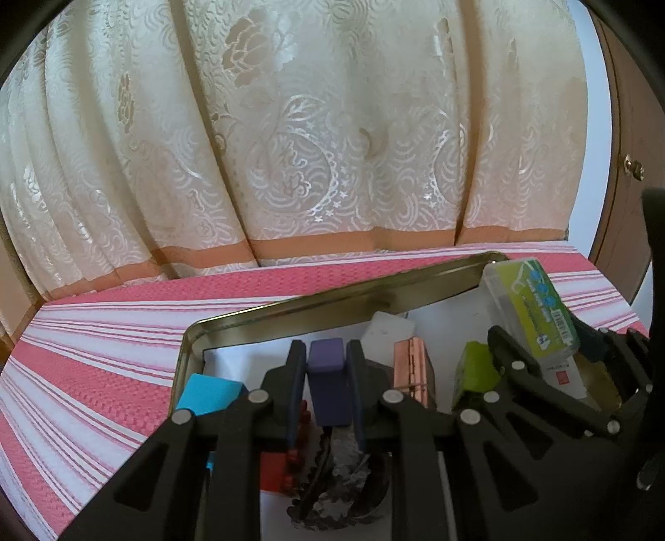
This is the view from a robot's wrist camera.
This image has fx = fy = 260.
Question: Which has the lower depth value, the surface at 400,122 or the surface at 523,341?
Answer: The surface at 523,341

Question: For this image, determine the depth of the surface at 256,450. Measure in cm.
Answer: Approx. 6.0 centimetres

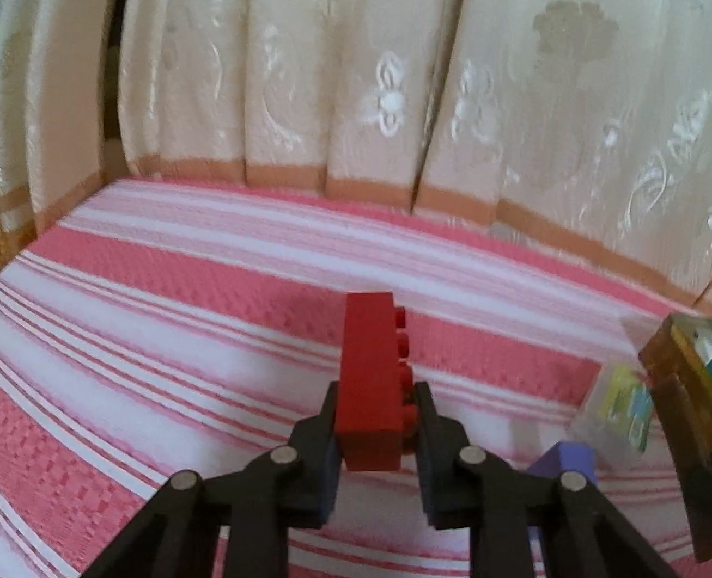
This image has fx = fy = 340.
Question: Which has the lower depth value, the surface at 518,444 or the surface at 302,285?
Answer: The surface at 518,444

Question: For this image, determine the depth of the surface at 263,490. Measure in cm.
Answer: Approx. 6.4 centimetres

